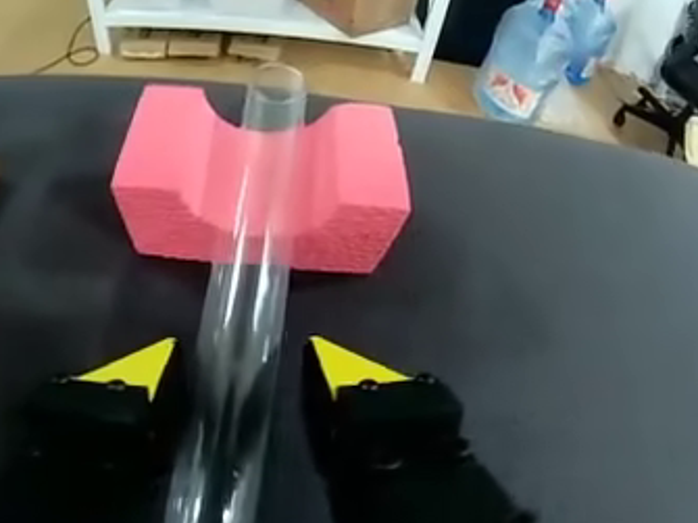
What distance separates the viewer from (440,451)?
0.251ft

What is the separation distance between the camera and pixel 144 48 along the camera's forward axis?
1249mm

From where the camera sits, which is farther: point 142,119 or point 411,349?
point 411,349

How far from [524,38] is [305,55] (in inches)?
29.70

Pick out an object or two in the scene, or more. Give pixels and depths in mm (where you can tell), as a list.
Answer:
- clear test tube [246, 284]
- notched pink foam block [338, 188]: 118 mm

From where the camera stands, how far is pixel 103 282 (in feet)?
0.412

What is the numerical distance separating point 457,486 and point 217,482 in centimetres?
5.6

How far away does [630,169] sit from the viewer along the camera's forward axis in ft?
0.730

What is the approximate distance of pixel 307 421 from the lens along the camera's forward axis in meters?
0.109

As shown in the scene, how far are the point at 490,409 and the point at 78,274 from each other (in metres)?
0.142

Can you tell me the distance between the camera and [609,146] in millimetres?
229

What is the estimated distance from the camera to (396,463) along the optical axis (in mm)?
73

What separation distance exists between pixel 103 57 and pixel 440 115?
1522 millimetres

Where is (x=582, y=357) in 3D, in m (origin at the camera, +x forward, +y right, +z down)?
(0.152, 0.092, 0.040)

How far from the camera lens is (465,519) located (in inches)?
2.45

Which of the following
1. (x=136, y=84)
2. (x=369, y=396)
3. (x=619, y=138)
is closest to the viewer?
(x=369, y=396)

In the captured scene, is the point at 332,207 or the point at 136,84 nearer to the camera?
the point at 332,207

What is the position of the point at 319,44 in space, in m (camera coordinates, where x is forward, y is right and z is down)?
(1.455, -0.085, -0.777)
